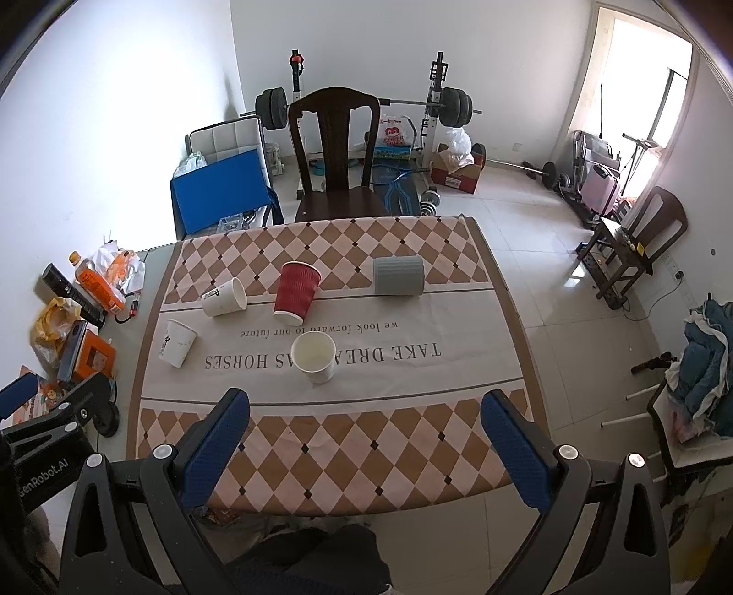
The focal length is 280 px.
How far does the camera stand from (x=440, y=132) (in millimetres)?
1870

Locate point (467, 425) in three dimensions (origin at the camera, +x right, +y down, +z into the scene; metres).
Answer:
(0.193, 0.214, 0.475)

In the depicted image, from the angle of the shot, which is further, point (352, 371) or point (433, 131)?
point (433, 131)

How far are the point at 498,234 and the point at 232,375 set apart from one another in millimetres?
1912

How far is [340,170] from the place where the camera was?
1.291m

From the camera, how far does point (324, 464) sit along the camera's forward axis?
438 millimetres

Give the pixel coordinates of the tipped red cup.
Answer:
(296, 293)

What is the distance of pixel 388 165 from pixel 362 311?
5.597 feet

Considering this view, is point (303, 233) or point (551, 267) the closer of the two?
point (303, 233)

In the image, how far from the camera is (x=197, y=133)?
1.046 m

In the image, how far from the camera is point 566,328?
1403 mm

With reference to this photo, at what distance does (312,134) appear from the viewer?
2013mm

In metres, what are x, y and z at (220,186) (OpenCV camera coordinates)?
(-0.673, -0.585, 1.105)

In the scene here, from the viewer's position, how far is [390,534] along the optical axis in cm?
84.8

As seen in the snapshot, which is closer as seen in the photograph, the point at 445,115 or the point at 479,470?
the point at 479,470

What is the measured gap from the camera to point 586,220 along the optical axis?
1951 mm

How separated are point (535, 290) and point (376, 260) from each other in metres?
1.434

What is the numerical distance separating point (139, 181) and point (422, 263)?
1104 mm
